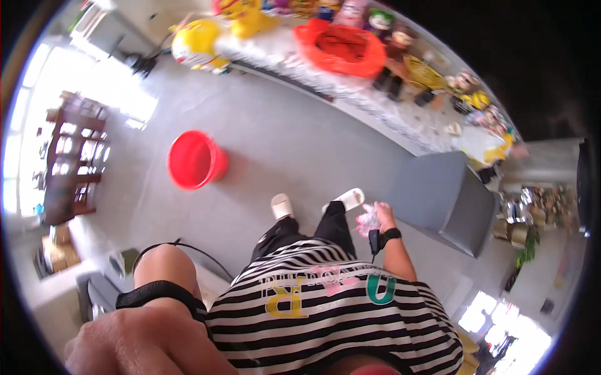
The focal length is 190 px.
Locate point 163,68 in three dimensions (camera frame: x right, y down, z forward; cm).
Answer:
(-119.6, -105.3, 114.3)

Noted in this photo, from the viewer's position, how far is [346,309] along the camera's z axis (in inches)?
6.89

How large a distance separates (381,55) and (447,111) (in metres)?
0.542

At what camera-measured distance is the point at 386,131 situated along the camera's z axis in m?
0.966

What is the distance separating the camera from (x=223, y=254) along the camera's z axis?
3.823 ft

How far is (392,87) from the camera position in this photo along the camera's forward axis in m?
0.756

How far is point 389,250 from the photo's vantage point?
1.426 feet

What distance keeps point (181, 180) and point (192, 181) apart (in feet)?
0.249

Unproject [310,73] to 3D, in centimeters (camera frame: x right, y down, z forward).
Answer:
(4.9, -50.3, 74.6)

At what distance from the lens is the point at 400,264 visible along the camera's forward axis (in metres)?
0.374

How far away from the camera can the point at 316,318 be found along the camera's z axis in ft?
0.543

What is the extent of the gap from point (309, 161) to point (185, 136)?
2.484 ft

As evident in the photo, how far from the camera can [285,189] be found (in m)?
1.199

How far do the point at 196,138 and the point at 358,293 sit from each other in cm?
99.5

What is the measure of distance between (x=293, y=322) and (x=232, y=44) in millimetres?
1118

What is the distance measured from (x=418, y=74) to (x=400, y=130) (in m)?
0.316

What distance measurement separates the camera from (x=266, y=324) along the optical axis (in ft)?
0.520

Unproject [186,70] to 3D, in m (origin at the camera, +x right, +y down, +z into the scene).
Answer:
(-0.899, -0.928, 1.138)
